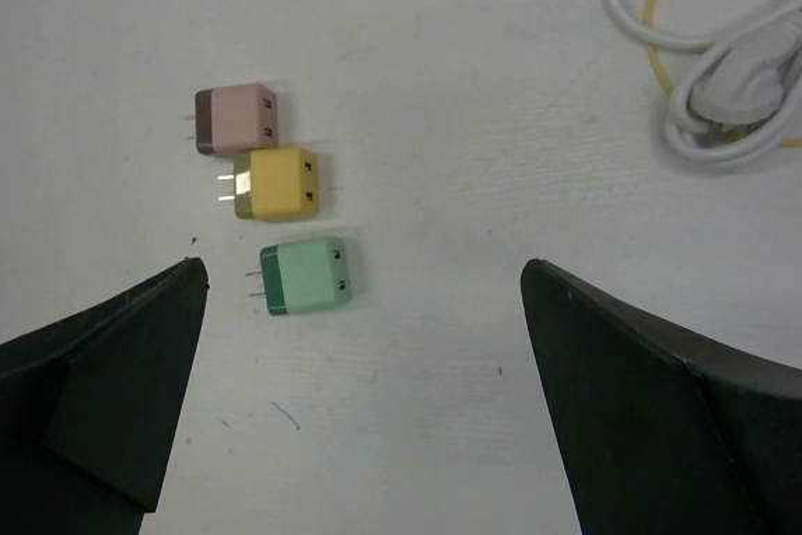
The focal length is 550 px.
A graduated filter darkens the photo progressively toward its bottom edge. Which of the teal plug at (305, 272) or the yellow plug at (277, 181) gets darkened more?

the teal plug

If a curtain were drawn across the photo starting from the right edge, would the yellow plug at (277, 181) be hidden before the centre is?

no

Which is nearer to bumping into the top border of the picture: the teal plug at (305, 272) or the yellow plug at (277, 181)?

the yellow plug

